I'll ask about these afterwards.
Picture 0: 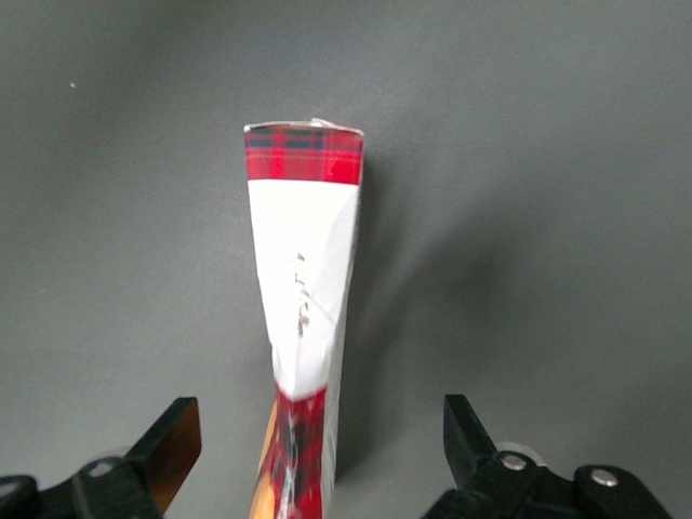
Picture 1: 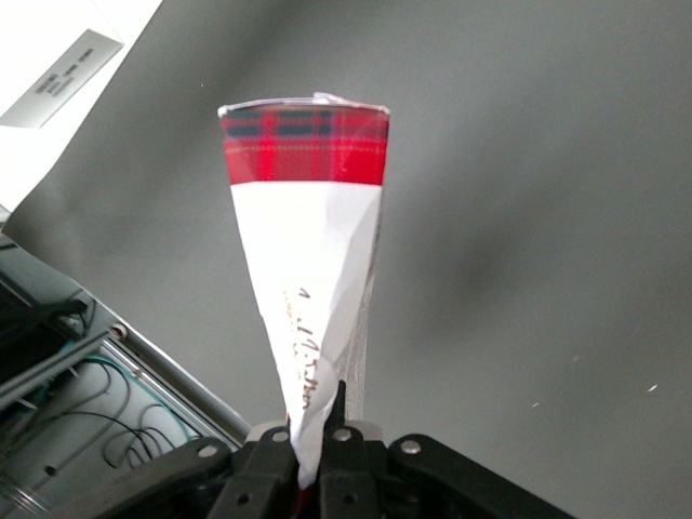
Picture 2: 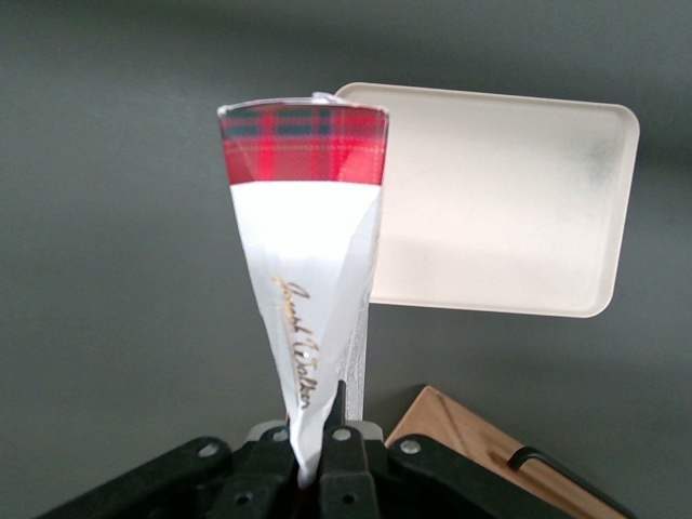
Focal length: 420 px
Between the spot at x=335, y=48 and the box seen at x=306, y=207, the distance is 18.2 inches.
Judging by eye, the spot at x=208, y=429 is 22.2 inches from the camera.
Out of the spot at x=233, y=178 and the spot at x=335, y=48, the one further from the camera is the spot at x=335, y=48.
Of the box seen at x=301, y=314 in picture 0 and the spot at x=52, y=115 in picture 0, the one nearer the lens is the box seen at x=301, y=314 in picture 0.
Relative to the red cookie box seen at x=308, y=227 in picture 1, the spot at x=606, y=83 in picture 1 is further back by 13.9 inches.
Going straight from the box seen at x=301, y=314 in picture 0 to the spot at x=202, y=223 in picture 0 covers 5.1 inches.
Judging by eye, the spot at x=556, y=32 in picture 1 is 17.9 inches from the camera.
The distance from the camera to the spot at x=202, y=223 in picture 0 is 9.8 inches.
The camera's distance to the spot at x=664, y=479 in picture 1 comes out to 22.2 inches.
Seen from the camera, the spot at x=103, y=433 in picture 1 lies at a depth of 56.0 inches.
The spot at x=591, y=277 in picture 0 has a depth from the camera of 9.4 inches.
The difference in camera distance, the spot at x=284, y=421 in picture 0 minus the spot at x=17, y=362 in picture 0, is -4.5 inches.
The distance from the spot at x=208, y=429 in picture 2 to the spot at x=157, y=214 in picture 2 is 11.6 inches.
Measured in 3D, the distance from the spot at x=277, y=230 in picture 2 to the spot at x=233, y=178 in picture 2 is 0.8 inches.
